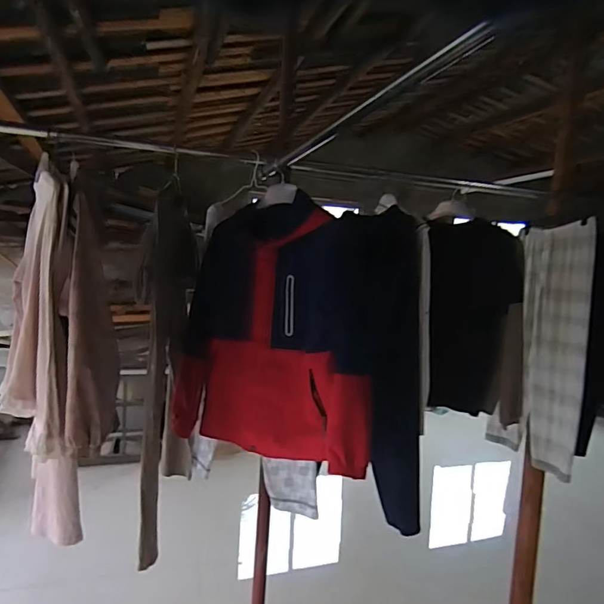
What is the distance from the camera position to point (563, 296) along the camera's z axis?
1785 millimetres

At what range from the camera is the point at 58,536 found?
47.76 inches

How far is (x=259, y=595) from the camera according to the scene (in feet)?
5.334

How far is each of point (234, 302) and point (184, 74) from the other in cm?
184.9

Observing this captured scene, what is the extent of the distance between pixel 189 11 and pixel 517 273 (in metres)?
1.709

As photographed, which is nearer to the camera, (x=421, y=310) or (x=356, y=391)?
(x=356, y=391)

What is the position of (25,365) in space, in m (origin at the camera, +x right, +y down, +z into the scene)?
(-0.691, 0.159, 1.163)

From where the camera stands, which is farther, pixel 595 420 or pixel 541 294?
pixel 595 420

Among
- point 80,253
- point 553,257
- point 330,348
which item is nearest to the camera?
point 80,253

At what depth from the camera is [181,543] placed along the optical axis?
212.6cm

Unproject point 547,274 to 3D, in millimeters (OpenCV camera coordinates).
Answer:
(985, -112, 1870)

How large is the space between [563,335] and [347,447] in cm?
109.5

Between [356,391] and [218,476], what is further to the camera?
[218,476]

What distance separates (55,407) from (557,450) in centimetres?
172.7

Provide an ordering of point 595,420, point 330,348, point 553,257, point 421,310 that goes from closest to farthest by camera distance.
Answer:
point 330,348
point 421,310
point 553,257
point 595,420

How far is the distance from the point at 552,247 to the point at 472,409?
0.717m

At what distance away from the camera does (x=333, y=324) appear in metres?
1.264

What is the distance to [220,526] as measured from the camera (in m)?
2.212

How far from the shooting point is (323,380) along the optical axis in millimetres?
1264

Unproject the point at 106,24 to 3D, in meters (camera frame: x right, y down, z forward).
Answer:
(-0.820, -1.163, 1.951)

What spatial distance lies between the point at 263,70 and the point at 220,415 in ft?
6.185

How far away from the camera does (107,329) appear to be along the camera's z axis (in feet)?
3.870

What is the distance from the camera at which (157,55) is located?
2.271 meters
